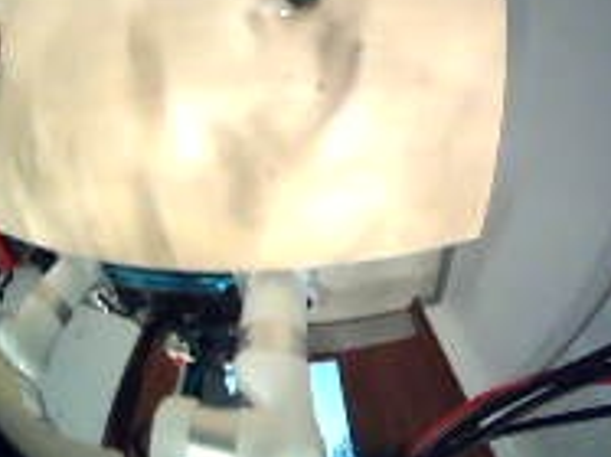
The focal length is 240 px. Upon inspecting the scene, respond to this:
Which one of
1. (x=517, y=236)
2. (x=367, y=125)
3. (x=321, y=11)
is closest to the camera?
(x=321, y=11)

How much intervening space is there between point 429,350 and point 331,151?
64.54 inches

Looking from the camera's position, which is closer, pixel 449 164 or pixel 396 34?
pixel 396 34

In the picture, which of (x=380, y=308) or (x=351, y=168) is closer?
(x=351, y=168)

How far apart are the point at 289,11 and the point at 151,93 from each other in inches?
7.42

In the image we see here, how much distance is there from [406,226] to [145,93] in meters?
0.391

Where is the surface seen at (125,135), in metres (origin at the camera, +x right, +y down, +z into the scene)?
(-0.238, -0.099, 0.266)

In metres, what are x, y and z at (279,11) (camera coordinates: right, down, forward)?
(-0.035, -0.217, 0.185)

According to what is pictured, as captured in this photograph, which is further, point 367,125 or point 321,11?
point 367,125

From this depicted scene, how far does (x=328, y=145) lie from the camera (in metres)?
0.274

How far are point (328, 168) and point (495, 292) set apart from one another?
110.7 centimetres

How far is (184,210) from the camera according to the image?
1.071 feet

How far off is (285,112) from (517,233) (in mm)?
932

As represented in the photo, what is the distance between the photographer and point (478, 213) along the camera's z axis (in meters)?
0.346

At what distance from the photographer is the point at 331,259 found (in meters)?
0.376

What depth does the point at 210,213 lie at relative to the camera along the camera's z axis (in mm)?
328

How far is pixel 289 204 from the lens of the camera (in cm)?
31.9

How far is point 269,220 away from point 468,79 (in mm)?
320

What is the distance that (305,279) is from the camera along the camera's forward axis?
43.9cm

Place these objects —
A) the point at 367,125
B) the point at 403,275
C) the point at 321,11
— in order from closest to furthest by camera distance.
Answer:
the point at 321,11 < the point at 367,125 < the point at 403,275

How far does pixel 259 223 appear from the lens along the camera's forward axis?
1.103 ft

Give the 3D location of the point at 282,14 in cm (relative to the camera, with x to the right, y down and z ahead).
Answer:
(-3.1, -21.3, 18.6)

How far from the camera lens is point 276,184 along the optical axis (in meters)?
0.303
